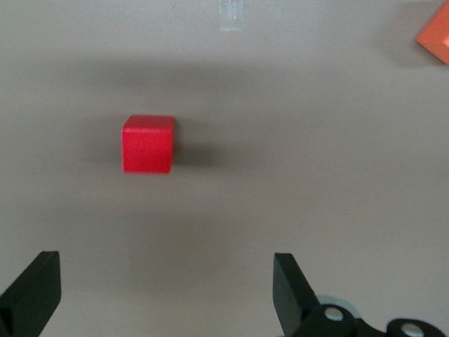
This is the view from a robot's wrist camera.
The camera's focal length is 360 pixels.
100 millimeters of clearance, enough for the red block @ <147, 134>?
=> yes
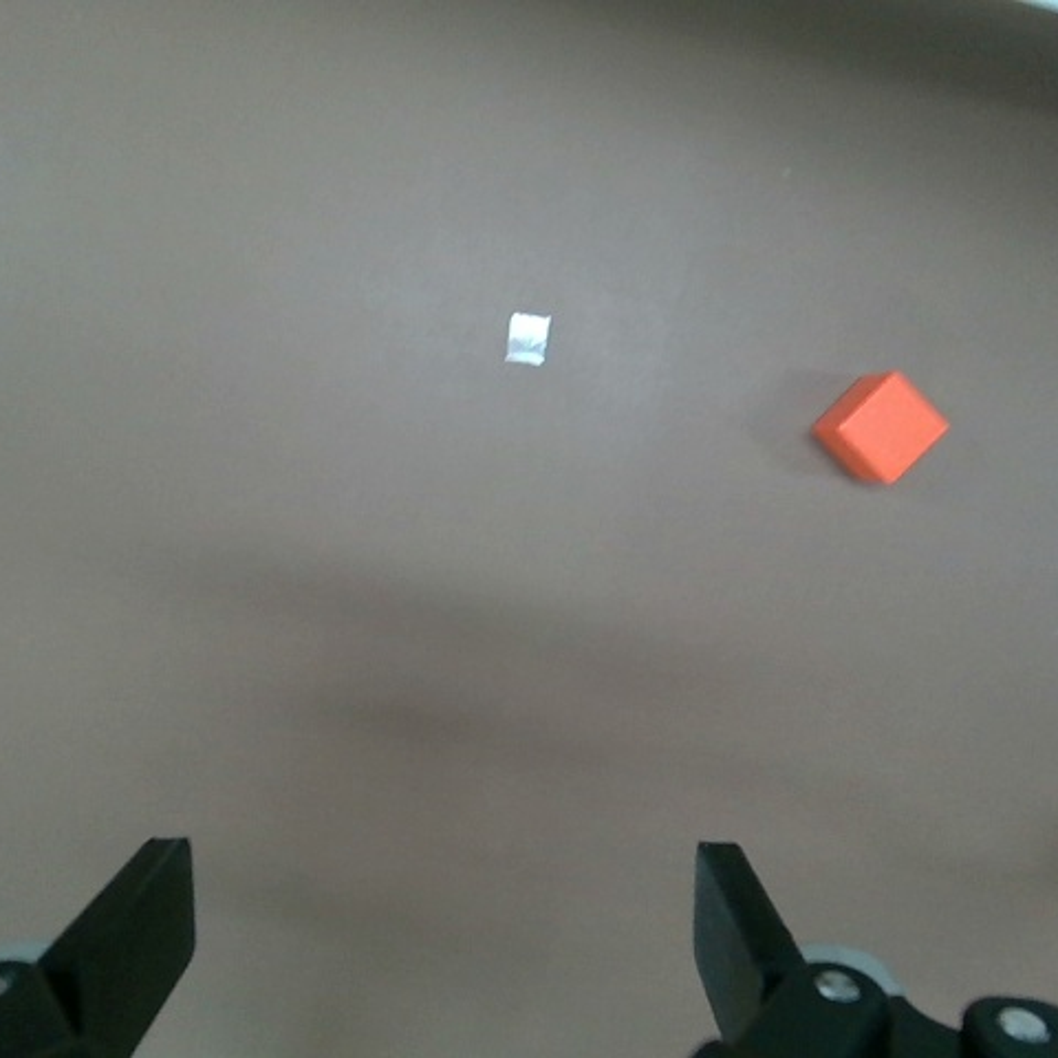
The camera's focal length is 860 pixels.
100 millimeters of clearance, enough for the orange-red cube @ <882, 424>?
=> yes
